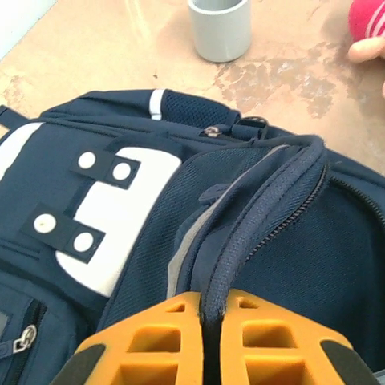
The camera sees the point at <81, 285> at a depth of 8.3 inches.
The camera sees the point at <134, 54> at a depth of 17.4 inches.
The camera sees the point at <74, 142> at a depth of 10.9 inches.
